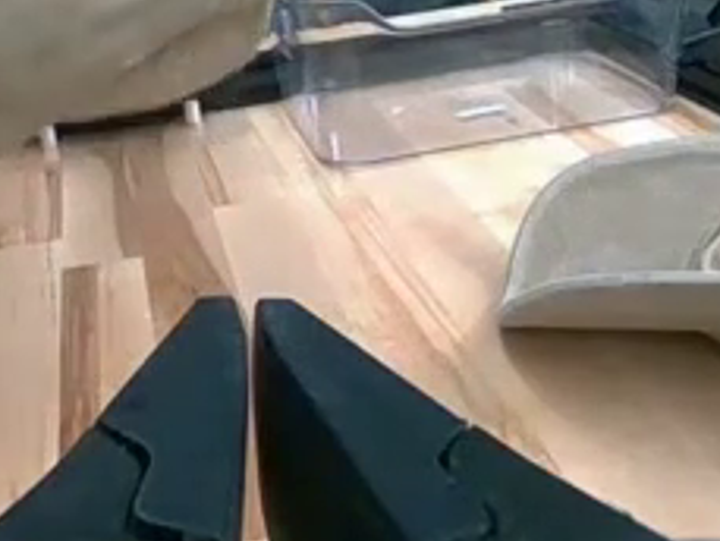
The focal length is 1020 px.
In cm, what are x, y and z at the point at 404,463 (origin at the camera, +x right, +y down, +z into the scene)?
(0.3, 1.3, 7.3)

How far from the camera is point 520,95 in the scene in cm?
63.9

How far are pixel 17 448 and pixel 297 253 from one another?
0.634 ft

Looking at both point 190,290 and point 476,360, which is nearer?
point 476,360

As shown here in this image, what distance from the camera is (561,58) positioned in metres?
0.630

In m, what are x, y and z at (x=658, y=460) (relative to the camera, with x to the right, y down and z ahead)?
(0.100, 0.064, 0.386)

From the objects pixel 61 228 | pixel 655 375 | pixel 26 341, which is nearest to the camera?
pixel 655 375

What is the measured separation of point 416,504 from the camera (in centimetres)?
6.8

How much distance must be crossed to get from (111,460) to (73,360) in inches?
16.14

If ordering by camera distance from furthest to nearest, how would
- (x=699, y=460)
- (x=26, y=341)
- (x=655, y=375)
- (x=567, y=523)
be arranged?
(x=26, y=341), (x=655, y=375), (x=699, y=460), (x=567, y=523)

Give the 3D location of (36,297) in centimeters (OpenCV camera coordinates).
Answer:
(-16.8, 1.5, 51.5)

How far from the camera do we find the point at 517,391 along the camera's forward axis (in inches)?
16.81

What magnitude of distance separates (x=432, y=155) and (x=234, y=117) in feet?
0.548

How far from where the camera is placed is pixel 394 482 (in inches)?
2.78

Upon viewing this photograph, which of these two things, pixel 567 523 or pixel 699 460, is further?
pixel 699 460

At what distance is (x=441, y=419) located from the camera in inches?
3.16

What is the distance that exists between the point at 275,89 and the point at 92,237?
0.248 meters

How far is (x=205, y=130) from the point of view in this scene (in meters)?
0.723

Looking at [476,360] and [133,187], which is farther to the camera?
[133,187]

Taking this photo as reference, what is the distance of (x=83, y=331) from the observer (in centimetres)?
48.1

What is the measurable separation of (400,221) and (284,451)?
0.482 meters

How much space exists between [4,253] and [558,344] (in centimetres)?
30.5

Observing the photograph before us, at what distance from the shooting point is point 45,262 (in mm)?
552
